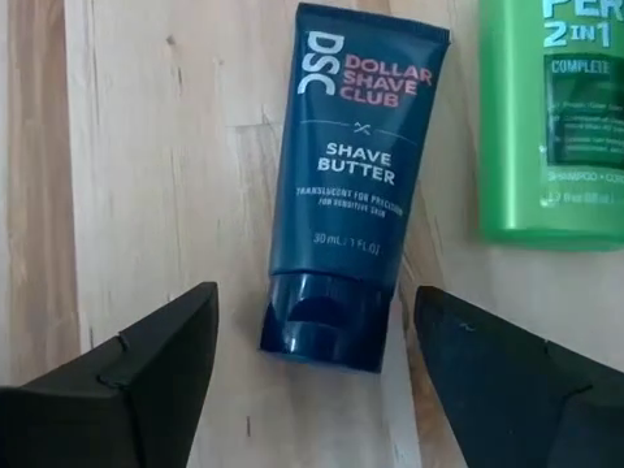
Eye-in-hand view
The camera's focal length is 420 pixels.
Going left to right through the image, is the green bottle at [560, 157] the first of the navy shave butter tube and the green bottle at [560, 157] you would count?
No.
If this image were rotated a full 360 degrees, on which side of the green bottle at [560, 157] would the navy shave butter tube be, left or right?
Left.
